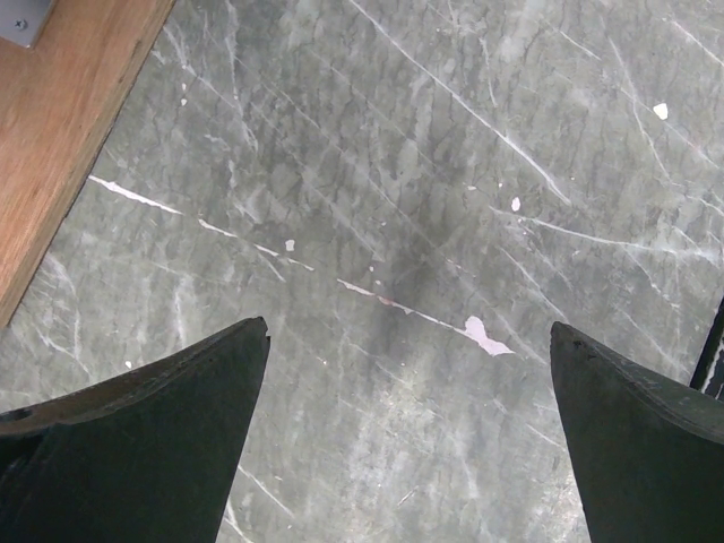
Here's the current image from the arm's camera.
the wooden board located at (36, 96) horizontal offset from tool tip:
24.9cm left
viewer distance to the wooden board:
31.4cm
